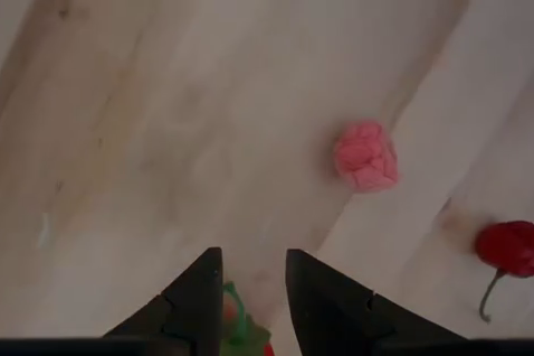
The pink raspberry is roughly 2.7 cm across.
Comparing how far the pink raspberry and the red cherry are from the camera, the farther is the red cherry.
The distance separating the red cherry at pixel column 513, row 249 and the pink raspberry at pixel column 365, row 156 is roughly 9.3 cm.
